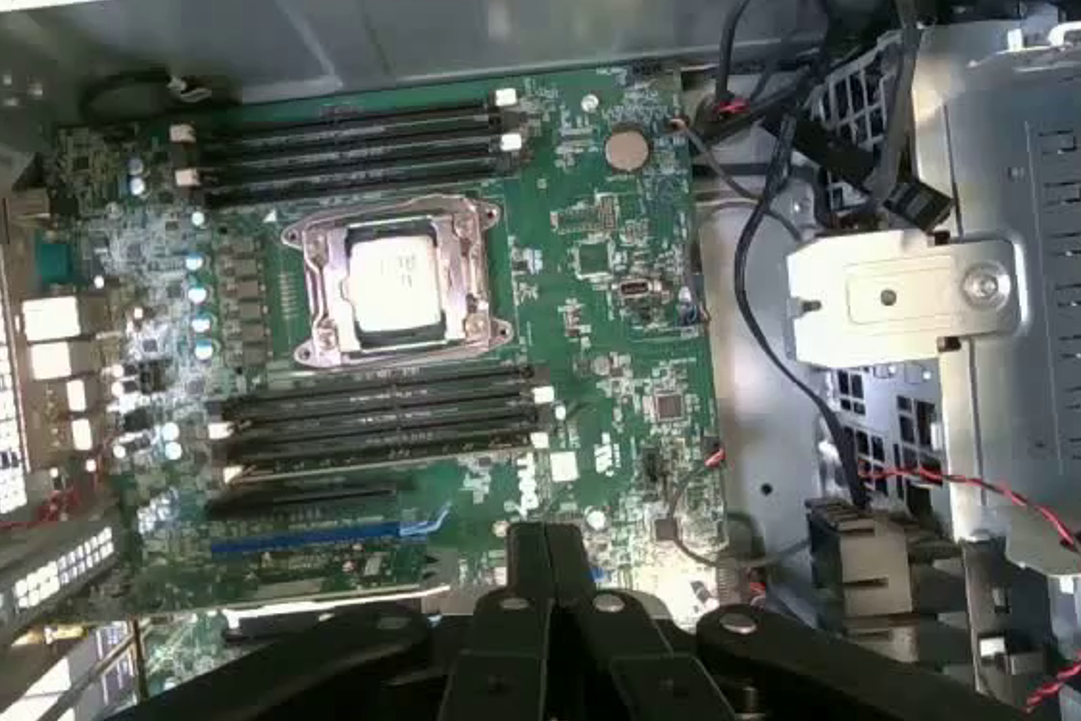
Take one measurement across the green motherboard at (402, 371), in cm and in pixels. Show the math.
Real size ≈ 28.1 cm
Endpoints: (115, 402), (708, 339)
Size in the image = √((708 - 115)² + (402 - 339)²) = 596 px
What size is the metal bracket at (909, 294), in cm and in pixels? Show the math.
Real size ≈ 8.1 cm
Endpoints: (794, 307), (1016, 283)
Size in the image = √((1016 - 794)² + (307 - 283)²) = 223 px
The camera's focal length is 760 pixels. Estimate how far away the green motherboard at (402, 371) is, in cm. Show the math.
Distance from the camera = focal length · real size / size in the image = 760 · 28.1 / 596 = 35.8 cm
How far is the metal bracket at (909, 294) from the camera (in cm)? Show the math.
Distance from the camera = focal length · real size / size in the image = 760 · 8.1 / 223 = 27.6 cm
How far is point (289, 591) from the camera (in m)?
0.296
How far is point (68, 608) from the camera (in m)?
0.300
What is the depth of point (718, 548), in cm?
35.7
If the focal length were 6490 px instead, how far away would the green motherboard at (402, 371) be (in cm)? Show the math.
Distance from the camera = focal length · real size / size in the image = 6490 · 28.1 / 596 = 306.0 cm
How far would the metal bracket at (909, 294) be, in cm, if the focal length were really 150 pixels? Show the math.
Distance from the camera = focal length · real size / size in the image = 150 · 8.1 / 223 = 5.4 cm
